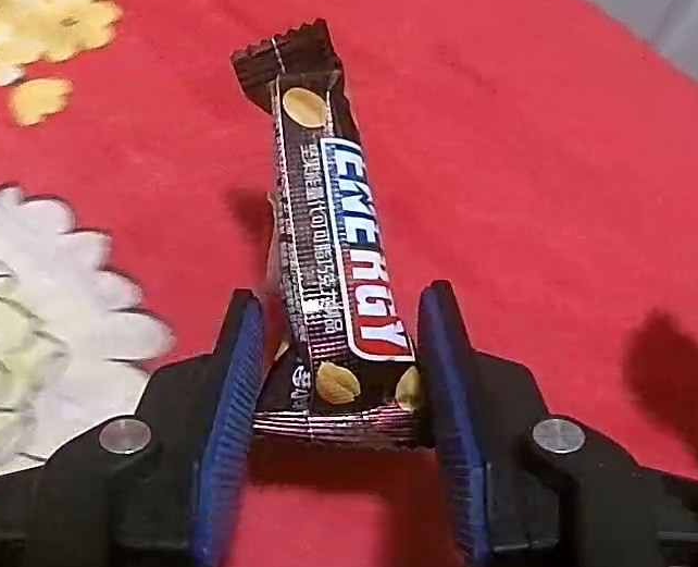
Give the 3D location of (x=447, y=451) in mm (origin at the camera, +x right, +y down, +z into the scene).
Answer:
(13, 23, 87)

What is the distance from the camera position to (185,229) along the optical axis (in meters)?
0.151

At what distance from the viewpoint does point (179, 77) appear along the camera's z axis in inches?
6.69

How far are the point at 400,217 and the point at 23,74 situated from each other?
4.23 inches

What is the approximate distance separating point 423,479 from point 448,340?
49mm

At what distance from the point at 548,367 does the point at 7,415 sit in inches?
4.83

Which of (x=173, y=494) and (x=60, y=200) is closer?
(x=173, y=494)

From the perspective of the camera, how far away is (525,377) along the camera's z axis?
9.5cm

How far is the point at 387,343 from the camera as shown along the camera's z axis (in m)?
0.108

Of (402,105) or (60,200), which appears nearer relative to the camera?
(60,200)

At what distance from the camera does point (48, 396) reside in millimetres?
123

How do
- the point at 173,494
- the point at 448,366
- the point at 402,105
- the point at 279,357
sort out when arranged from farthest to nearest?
the point at 402,105, the point at 279,357, the point at 448,366, the point at 173,494

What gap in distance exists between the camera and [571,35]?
0.762 feet

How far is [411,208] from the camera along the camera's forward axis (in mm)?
174

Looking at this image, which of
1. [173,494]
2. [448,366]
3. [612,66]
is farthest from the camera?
[612,66]

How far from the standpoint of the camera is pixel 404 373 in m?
0.109

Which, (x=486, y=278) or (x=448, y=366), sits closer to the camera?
(x=448, y=366)

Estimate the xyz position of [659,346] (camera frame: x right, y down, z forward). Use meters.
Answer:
(0.086, 0.021, 0.173)

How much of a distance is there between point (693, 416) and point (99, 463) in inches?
5.97

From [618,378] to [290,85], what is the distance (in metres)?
0.111

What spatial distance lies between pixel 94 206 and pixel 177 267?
0.025 meters

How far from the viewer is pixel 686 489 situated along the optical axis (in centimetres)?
7.5

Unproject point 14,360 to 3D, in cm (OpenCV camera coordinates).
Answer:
(-6.7, 1.8, 12.4)
